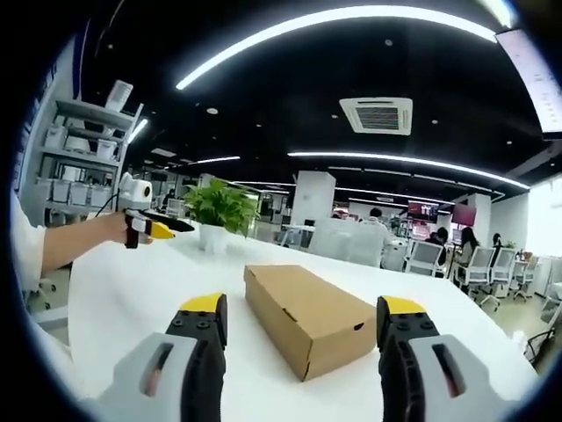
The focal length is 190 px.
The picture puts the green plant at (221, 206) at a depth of 30in.
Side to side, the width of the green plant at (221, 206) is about 7in.
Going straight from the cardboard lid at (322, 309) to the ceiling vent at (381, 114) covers 102in.
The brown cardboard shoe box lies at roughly 8in from the camera.
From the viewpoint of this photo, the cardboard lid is 10in away.
